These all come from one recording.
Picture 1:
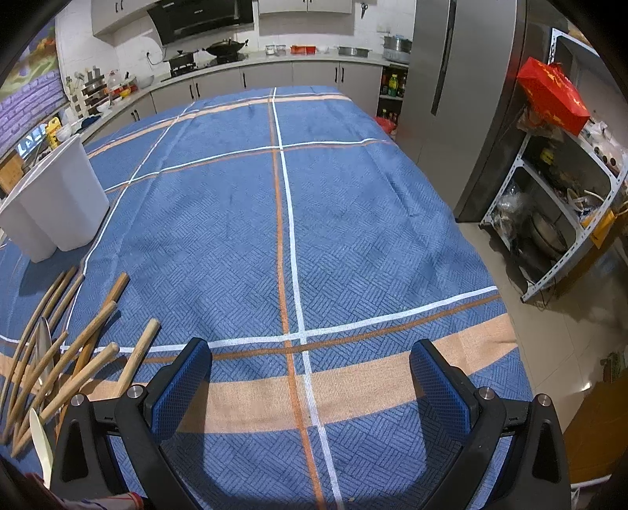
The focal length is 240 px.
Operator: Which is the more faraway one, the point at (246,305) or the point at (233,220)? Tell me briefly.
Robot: The point at (233,220).
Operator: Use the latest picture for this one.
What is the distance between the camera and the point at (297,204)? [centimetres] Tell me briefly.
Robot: About 17.6 cm.
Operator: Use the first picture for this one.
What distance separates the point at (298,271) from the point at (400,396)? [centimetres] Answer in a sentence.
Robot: They're about 8.9 cm apart.
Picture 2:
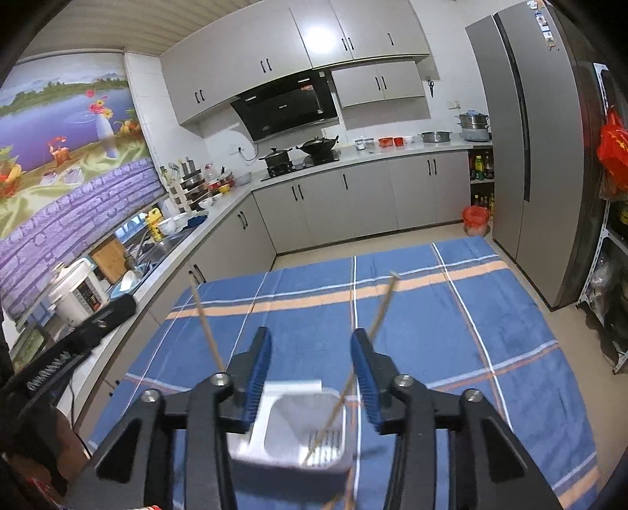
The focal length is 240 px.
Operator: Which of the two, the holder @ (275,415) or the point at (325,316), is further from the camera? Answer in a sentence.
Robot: The point at (325,316), it's more distant.
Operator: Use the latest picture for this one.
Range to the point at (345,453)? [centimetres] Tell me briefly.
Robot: 16.4 cm, roughly.
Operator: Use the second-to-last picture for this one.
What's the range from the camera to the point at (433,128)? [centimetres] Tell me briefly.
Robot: Depth: 118.0 cm.
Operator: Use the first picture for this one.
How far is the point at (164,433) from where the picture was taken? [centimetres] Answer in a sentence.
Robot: That's 5.6 cm.
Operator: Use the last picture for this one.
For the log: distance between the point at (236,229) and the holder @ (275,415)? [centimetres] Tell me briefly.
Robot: Around 161.2 cm, point to point.
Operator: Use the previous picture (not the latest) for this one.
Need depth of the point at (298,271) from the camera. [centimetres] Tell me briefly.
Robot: Roughly 14.1 cm.
